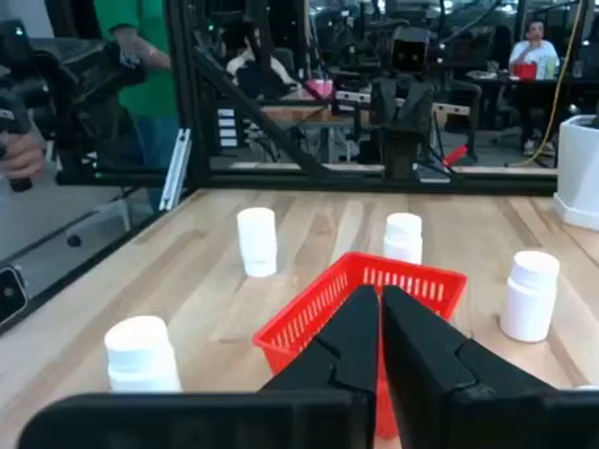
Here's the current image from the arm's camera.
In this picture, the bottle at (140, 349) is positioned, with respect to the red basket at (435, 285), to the left.
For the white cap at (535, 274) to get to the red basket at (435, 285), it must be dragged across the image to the left.
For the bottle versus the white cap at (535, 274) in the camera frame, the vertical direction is down.
